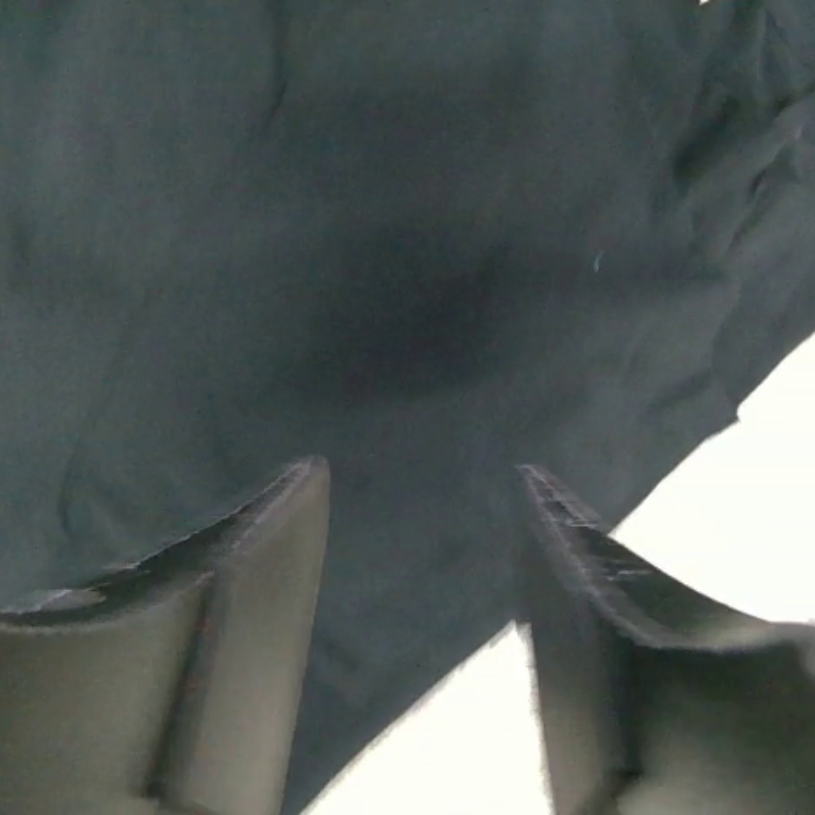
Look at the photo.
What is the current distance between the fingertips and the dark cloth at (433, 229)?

3.7 in

